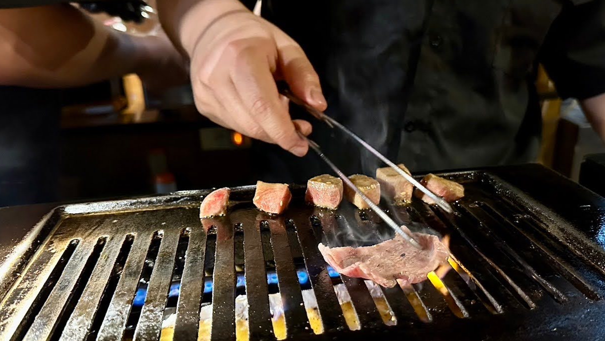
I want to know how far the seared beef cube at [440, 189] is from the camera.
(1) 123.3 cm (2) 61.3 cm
2
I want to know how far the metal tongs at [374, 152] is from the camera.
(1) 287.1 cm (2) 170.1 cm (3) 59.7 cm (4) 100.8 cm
3
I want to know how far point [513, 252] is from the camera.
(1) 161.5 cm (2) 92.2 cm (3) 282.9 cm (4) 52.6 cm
4
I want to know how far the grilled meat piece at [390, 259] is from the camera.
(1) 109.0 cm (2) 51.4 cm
2
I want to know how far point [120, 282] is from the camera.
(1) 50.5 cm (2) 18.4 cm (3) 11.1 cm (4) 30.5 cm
1
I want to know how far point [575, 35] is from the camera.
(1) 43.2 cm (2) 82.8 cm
2
